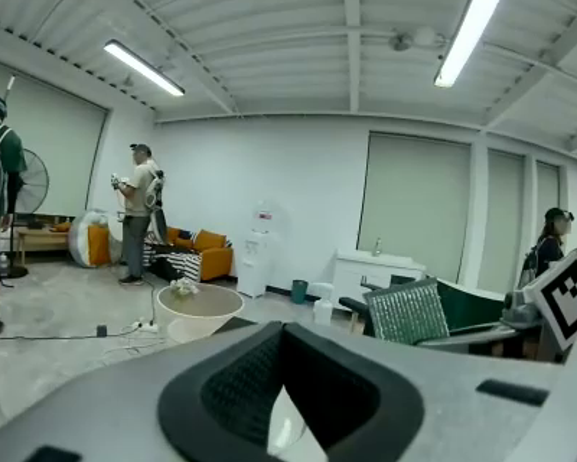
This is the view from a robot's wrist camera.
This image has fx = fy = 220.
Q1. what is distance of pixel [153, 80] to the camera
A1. roughly 198.7 cm

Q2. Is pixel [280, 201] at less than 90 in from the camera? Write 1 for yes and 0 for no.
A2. 0

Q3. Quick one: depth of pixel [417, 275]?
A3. roughly 228.4 cm

